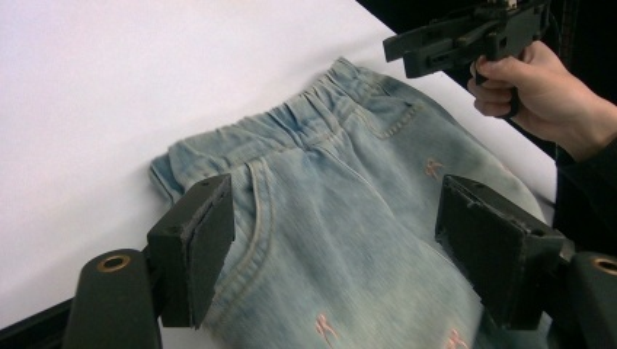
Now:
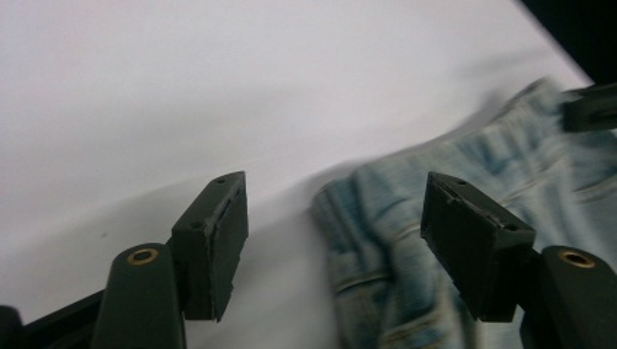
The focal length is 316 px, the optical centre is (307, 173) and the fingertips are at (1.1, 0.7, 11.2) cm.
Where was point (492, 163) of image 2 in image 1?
[297, 124]
